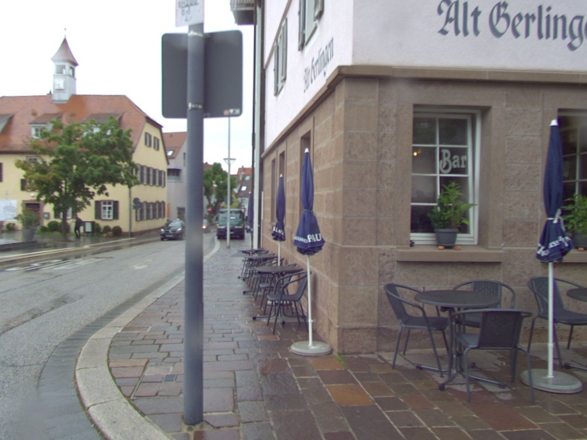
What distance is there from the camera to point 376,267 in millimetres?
4920

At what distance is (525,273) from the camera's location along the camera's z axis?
5241 millimetres

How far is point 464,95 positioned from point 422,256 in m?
1.66

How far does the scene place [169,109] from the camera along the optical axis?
130 inches

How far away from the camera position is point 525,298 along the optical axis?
17.1ft

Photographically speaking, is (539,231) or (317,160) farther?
(317,160)

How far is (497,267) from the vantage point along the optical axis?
16.9ft

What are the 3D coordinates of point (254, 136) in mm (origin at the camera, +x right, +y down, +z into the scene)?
(-1388, -2866, 16663)

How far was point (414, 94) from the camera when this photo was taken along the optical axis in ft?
16.4

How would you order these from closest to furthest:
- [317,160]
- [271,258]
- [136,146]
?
[317,160], [271,258], [136,146]

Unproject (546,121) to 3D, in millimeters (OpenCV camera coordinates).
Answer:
(2608, -998, 5229)

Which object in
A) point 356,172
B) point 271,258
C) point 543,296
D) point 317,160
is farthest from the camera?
point 271,258

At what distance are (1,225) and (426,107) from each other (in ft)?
135

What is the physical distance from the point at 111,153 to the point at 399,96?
28033mm

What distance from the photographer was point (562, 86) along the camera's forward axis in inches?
208

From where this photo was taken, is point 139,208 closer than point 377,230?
No

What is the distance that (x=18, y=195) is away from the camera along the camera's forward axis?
1463 inches

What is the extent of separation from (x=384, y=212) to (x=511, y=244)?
1.38 m

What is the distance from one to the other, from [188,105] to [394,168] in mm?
2514

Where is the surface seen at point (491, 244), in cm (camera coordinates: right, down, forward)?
(208, 24, 529)

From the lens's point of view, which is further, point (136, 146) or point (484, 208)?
point (136, 146)

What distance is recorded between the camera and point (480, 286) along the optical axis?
5140 millimetres

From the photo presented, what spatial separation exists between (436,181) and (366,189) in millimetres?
976
